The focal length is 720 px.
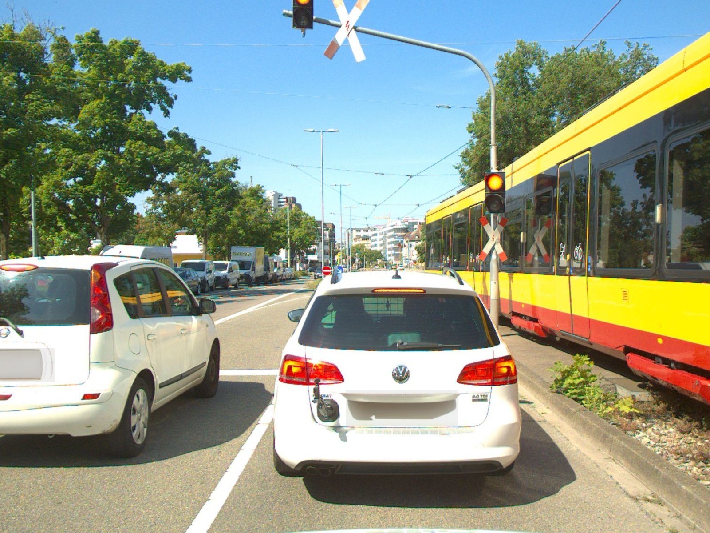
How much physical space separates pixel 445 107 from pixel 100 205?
2219 centimetres

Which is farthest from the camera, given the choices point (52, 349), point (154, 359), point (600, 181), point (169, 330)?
point (600, 181)

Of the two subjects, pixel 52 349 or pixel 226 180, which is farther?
pixel 226 180

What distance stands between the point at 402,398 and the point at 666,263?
385 centimetres

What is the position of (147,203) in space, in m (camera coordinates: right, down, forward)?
(-13.17, -3.81, 46.13)

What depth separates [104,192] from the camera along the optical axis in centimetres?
3355

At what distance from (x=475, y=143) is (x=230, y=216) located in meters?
21.1

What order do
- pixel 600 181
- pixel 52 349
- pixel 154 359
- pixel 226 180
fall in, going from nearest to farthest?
pixel 52 349 < pixel 154 359 < pixel 600 181 < pixel 226 180

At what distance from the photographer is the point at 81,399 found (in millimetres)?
5232

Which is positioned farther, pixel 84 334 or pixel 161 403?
pixel 161 403

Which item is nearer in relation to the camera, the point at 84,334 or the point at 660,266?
the point at 84,334

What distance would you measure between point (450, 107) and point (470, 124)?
40585 mm

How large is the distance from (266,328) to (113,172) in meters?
17.0

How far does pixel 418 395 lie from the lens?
14.4ft

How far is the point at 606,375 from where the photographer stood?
8.59 meters

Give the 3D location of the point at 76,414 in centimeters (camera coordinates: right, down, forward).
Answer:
(-199, 101, 522)

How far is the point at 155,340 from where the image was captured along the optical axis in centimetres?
619

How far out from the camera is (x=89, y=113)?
32.4m

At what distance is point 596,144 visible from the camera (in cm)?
900

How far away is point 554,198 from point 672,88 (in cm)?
512

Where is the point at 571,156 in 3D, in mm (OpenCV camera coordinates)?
(3122, -1508, 10201)

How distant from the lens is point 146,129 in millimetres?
32595

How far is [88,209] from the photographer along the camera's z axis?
3335cm
